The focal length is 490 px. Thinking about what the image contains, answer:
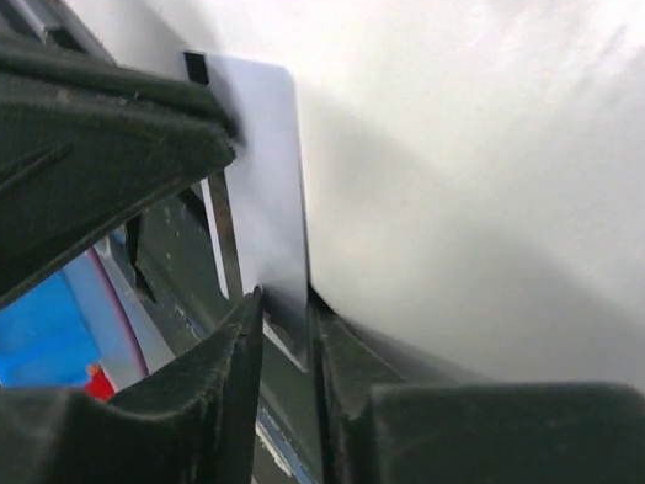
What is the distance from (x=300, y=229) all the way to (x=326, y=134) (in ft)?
0.096

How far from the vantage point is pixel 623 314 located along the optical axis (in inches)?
2.57

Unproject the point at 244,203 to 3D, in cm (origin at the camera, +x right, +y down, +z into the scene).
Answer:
(-2.3, -1.1, 14.1)

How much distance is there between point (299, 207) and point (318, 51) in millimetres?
38

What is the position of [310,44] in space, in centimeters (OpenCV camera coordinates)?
(-0.2, -3.8, 9.3)

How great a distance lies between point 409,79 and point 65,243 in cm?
9.3

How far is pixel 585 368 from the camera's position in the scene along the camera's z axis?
7.3cm

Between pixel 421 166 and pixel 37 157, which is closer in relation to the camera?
pixel 421 166

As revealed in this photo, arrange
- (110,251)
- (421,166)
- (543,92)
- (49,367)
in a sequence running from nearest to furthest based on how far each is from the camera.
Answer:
1. (543,92)
2. (421,166)
3. (110,251)
4. (49,367)

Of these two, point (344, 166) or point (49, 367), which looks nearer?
point (344, 166)

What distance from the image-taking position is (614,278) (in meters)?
0.064

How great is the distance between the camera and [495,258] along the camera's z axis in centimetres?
7.8

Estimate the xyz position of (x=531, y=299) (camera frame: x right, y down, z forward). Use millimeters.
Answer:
(32, 9, 76)

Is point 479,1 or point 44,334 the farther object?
point 44,334

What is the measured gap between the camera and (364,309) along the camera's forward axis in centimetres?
11.2

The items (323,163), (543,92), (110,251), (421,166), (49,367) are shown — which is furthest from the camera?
(49,367)

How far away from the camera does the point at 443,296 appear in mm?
91

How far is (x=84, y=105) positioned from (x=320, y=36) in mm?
52

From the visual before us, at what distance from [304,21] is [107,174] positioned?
58mm

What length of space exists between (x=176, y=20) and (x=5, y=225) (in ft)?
0.230

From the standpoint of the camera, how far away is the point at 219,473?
6.9cm

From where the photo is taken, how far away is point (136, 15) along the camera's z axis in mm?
150

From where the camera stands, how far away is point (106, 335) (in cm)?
50.7
